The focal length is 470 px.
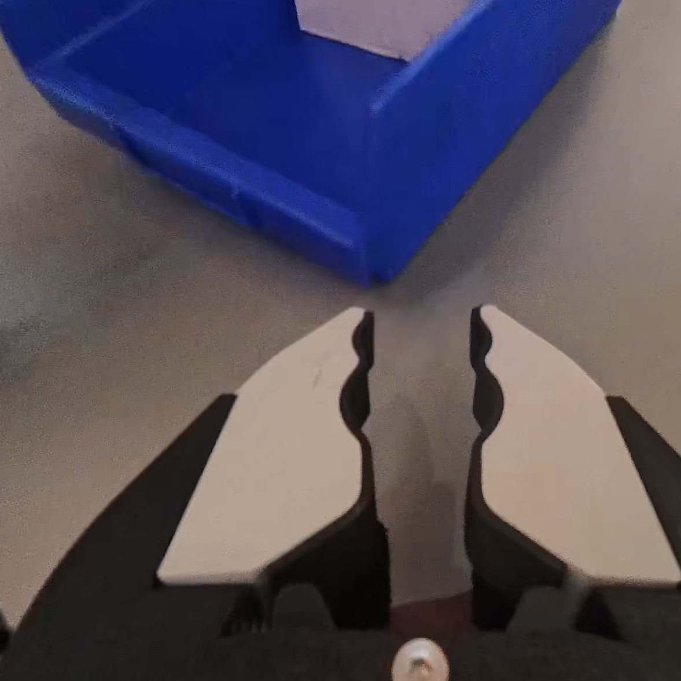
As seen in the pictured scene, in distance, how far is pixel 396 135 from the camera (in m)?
0.139

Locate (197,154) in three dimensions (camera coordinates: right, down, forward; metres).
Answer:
(-0.055, -0.076, 0.207)

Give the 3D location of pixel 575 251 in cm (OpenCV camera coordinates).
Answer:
(11.5, -4.3, 20.8)

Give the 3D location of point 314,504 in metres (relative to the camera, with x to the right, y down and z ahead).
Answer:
(-0.003, 0.025, 0.073)

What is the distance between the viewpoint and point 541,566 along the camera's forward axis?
0.198ft

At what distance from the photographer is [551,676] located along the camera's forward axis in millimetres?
45

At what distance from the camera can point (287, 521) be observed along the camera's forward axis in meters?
0.071

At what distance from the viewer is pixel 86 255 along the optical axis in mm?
267

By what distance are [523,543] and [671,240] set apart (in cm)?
20.8

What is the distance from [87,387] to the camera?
0.752ft

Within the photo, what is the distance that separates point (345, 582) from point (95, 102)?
0.786 feet

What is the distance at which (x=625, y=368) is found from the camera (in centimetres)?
17.7

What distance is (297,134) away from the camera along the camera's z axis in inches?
10.99

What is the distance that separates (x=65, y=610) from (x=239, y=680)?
27 millimetres

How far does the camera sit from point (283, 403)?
0.094 m

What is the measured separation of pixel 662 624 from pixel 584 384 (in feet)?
0.155
